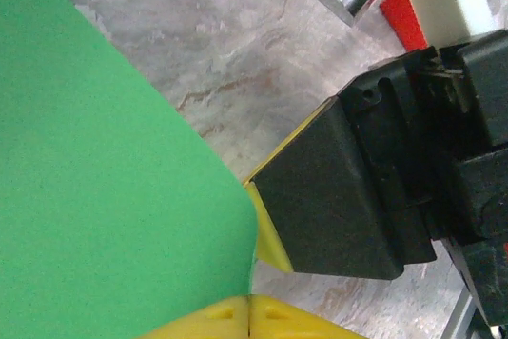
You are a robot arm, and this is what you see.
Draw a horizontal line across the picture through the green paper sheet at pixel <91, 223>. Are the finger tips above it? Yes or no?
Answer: No.
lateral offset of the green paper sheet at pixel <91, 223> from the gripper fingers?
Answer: Left by 0.055 metres.
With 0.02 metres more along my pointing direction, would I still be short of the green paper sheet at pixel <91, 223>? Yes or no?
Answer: Yes.
